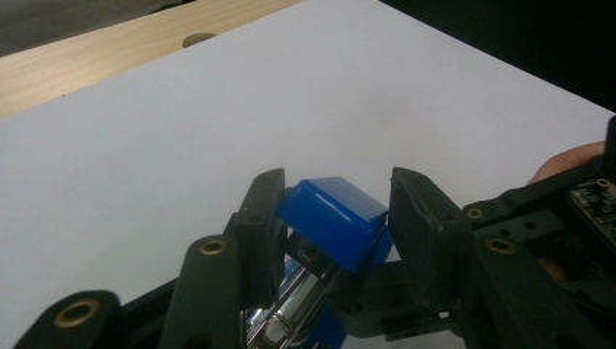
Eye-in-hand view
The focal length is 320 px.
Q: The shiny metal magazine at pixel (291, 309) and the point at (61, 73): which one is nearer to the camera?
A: shiny metal magazine at pixel (291, 309)
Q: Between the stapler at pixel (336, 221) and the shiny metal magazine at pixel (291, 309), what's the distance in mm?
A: 41
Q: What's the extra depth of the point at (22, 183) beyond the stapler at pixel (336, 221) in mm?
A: 93
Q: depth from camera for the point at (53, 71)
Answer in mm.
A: 278
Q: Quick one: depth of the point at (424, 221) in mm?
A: 78
